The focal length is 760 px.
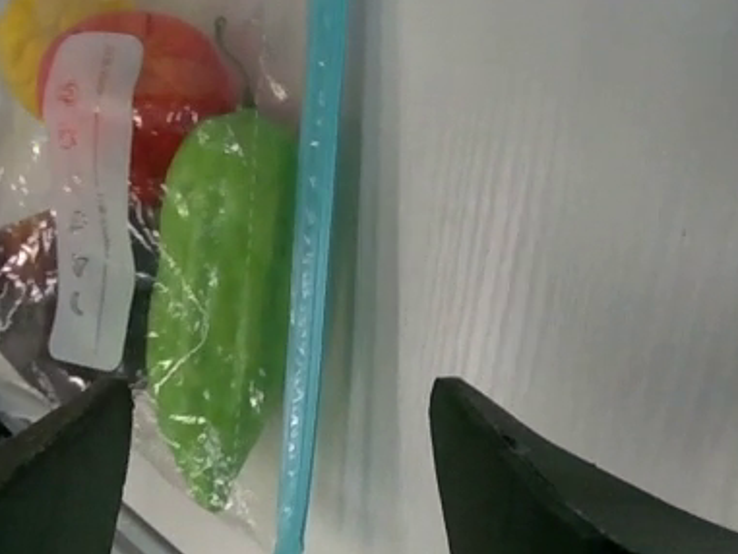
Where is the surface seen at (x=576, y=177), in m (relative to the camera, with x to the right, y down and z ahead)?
(0.051, -0.025, 0.193)

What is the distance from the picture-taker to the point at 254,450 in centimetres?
26.4

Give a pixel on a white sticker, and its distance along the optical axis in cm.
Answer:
(86, 196), 23.3 cm

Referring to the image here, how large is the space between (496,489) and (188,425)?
0.145m

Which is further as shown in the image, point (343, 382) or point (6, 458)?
point (343, 382)

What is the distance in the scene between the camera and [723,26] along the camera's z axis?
0.170m

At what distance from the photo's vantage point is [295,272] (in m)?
0.232

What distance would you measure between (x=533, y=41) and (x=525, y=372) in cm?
8.6

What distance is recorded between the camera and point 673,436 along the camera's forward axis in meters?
0.181

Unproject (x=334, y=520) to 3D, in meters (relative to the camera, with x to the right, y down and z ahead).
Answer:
(-0.012, 0.083, 0.256)

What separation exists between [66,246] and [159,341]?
0.151 feet

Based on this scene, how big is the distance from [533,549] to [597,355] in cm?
10.7

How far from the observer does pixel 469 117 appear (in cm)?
21.2

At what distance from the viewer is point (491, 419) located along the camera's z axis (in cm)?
11.9

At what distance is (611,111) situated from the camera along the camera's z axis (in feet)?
0.613

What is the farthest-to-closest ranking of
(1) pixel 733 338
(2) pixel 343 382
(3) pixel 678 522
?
(2) pixel 343 382 > (1) pixel 733 338 > (3) pixel 678 522

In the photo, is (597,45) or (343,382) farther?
(343,382)

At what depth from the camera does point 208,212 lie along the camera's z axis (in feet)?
0.741
